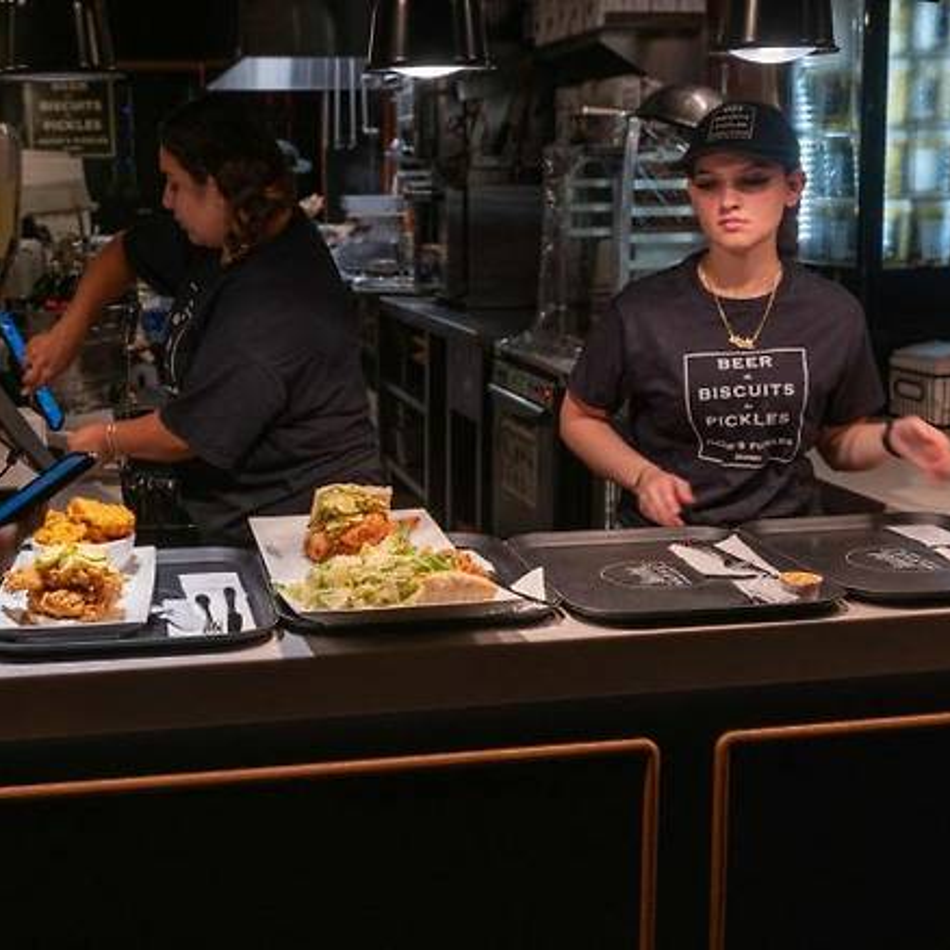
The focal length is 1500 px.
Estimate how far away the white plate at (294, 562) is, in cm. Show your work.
Endpoints: (259, 553), (431, 516)
Real size ≈ 28.9 cm
Size in pixels = √((431 - 259)² + (553 - 516)²) = 176 px
Distance = focal length · real size / size in pixels = 1500 · 28.9 / 176 = 246.3 cm
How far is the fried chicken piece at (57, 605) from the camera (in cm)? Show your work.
Endpoints: (27, 604), (87, 605)
Real size ≈ 8.4 cm
Size in pixels = √((87 - 27)² + (605 - 604)²) = 60 px
Distance = focal length · real size / size in pixels = 1500 · 8.4 / 60 = 210.0 cm
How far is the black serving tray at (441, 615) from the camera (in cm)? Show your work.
Endpoints: (275, 596), (545, 583)
Real size ≈ 37.5 cm
Size in pixels = √((545 - 275)² + (596 - 583)²) = 270 px
Distance = focal length · real size / size in pixels = 1500 · 37.5 / 270 = 208.3 cm
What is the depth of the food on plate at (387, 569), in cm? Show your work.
Endpoints: (276, 588), (489, 573)
Real size ≈ 30.3 cm
Size in pixels = √((489 - 276)² + (588 - 573)²) = 214 px
Distance = focal length · real size / size in pixels = 1500 · 30.3 / 214 = 212.4 cm
